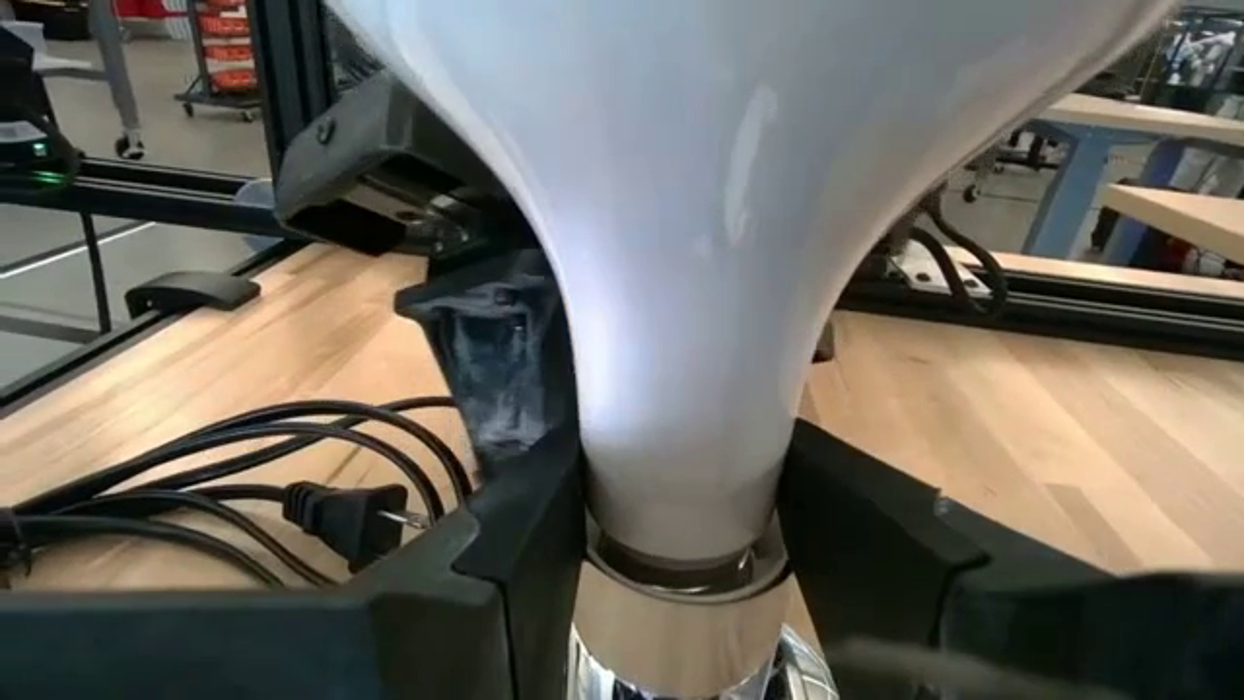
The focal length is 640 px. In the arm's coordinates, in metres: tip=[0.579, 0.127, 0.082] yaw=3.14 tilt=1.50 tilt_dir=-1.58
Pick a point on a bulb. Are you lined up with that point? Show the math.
Bulb: pixel (661, 253)
Going straight down, the gripper lands: below the image
Gap right in the image ≈ -0.010 m
Gap up in the image ≈ -0.025 m (measured in the arm's xy plane; from this camera angle, the point appears above the landing spot)
Image right, in the arm's axes = (cos(yaw), sin(yaw)) = (cos(3.14), sin(3.14)) = (-1.000, 0.002)
Image up, in the arm's axes = (-sin(yaw), cos(yaw)) = (-0.002, -1.000)
Move = gap right × image right + gap up × image up = -0.010 × (-1.000, 0.002) + (-0.025) × (-0.002, -1.000) = (0.010, 0.025) m
New position = tip + move = (0.579, 0.127) + (0.010, 0.025) = (0.589, 0.152) m
Distance to move = √(0.010² + 0.025²) = 0.027 m
Lined up (within 0.02 m)? 0.027 ≥ 0.02, so no
